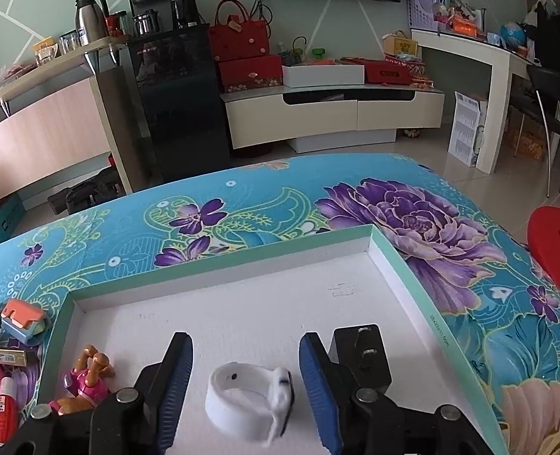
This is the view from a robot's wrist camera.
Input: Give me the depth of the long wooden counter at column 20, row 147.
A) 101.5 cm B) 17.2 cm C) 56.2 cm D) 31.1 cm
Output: A) 101.5 cm
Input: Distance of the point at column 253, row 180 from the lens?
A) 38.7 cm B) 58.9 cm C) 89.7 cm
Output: A) 38.7 cm
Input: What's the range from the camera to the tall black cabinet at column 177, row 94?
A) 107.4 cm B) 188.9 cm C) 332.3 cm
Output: A) 107.4 cm
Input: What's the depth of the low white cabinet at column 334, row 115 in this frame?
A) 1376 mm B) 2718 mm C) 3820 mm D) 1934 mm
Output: A) 1376 mm
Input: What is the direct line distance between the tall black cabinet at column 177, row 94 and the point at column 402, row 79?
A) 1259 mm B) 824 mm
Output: A) 1259 mm
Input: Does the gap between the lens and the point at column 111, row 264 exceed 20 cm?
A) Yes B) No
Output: A) Yes
